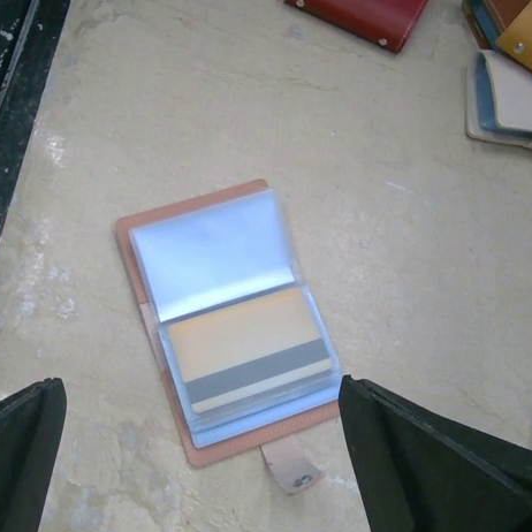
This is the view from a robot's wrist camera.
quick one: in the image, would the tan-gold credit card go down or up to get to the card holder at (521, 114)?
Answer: Up.
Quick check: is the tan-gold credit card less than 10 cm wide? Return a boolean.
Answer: True
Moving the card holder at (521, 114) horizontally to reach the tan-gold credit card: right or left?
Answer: Left.
